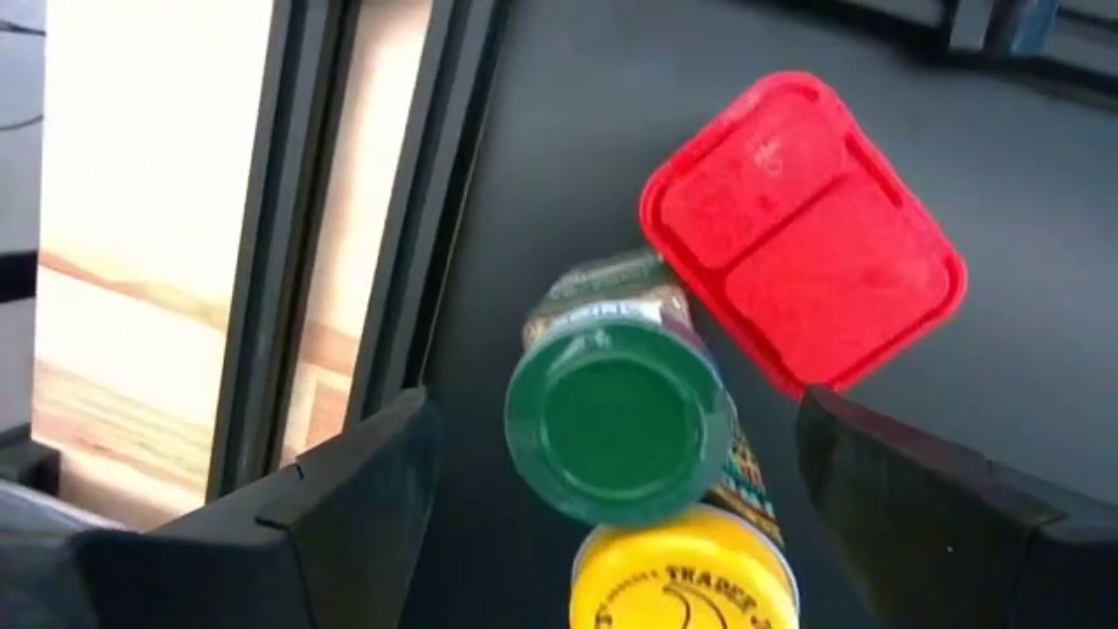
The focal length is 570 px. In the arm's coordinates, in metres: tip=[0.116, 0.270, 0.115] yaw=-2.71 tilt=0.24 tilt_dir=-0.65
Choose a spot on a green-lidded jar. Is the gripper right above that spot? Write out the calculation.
Green-lidded jar: at (615, 416)
Spot straight below the gripper: (616, 417)
Gap right in the image ≈ 0.000 m
Gap up in the image ≈ 0.000 m
Image right, in the arm's axes = (cos(yaw), sin(yaw)) = (cos(-2.71), sin(-2.71)) = (-0.908, -0.418)
Image up, in the arm's axes = (-sin(yaw), cos(yaw)) = (0.418, -0.908)
Move = gap right × image right + gap up × image up = 0.000 × (-0.908, -0.418) + 0.000 × (0.418, -0.908) = (0.000, 0.000) m
Goal = tip + move = (0.116, 0.270) + (0.000, 0.000) = (0.116, 0.270) m
Distance to move = √(0.000² + 0.000²) = 0.000 m
Lined up (within 0.02 m)? 0.000 < 0.02, so yes
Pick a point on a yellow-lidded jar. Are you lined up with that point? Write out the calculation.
Yellow-lidded jar: at (687, 573)
Spot straight below the gripper: (616, 417)
Gap right in the image ≈ 0.015 m
Gap up in the image ≈ -0.034 m
Image right, in the arm's axes = (cos(yaw), sin(yaw)) = (cos(-2.71), sin(-2.71)) = (-0.908, -0.418)
Image up, in the arm's axes = (-sin(yaw), cos(yaw)) = (0.418, -0.908)
Move = gap right × image right + gap up × image up = 0.015 × (-0.908, -0.418) + (-0.034) × (0.418, -0.908) = (-0.028, 0.025) m
Goal = tip + move = (0.116, 0.270) + (-0.028, 0.025) = (0.088, 0.295) m
Distance to move = √((-0.028)² + 0.025²) = 0.038 m
Lined up (within 0.02 m)? 0.038 ≥ 0.02, so no
